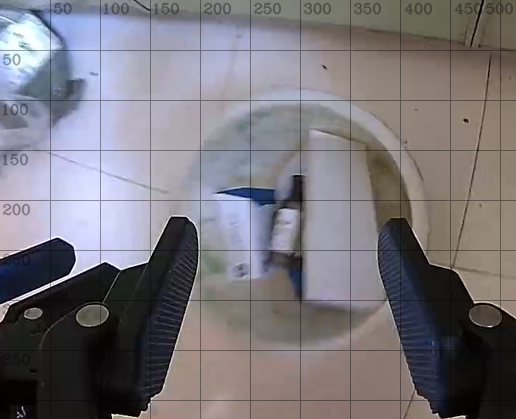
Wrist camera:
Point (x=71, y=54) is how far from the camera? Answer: roughly 20.7 in
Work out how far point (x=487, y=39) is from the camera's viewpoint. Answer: roughly 9.7 in
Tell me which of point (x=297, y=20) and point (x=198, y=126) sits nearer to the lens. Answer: point (x=297, y=20)
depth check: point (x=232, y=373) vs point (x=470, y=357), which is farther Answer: point (x=232, y=373)
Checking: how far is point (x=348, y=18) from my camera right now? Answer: roughly 11.1 in
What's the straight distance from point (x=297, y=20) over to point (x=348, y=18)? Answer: roughly 1.8 in
